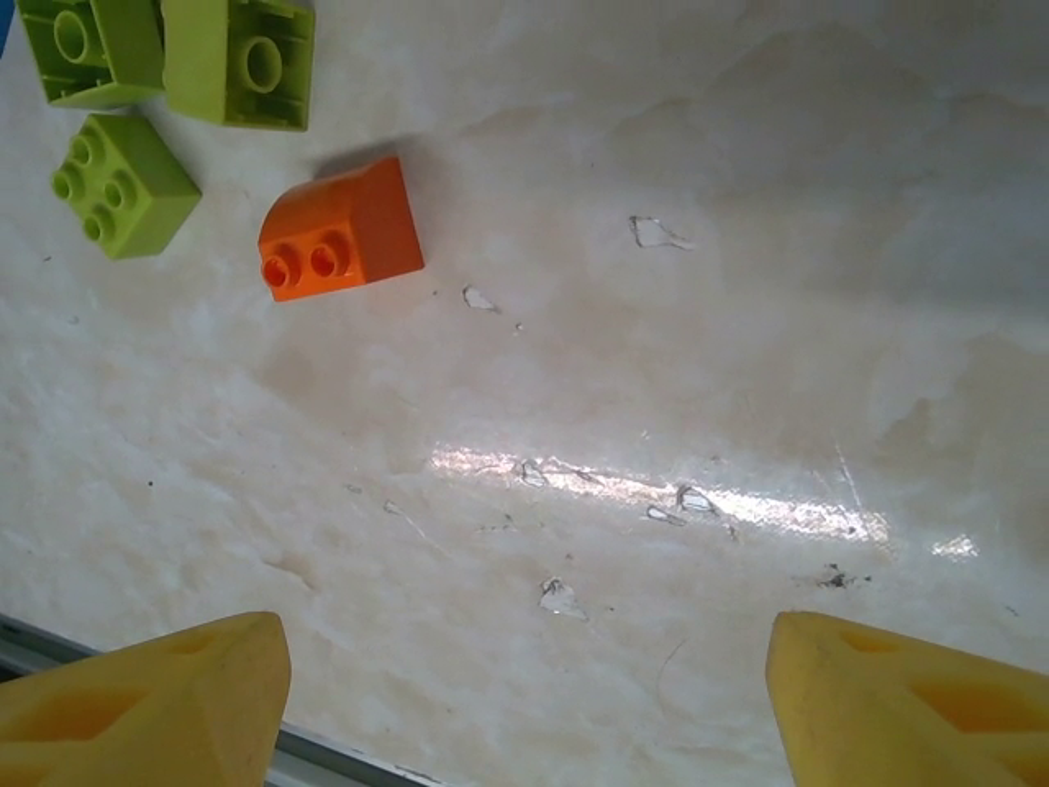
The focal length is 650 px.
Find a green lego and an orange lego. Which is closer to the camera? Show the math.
Green lego: at (122, 181), depth ≈ 19.3 cm
Orange lego: at (336, 233), depth ≈ 16.0 cm
Compare the depths: 16.0 < 19.3
Closer: orange lego
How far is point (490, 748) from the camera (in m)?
0.24
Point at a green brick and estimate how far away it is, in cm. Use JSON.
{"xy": [95, 48], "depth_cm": 18.1}
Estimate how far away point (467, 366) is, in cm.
19.1
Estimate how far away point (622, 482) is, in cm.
18.3
